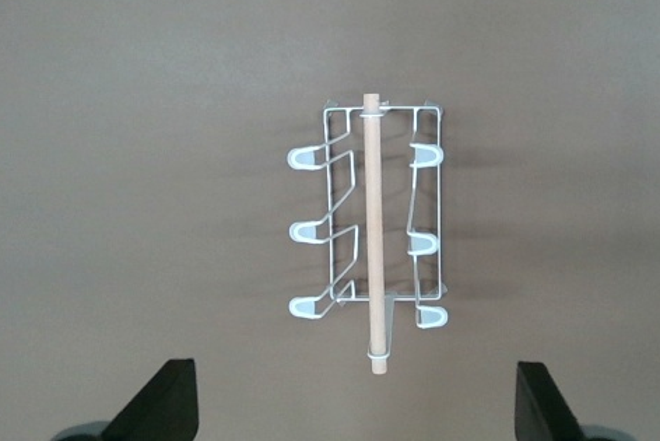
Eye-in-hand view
Quick sanity check: is the wooden rod seen at (x=372, y=100) closer than 200 millimetres to the end effector tips? -> No
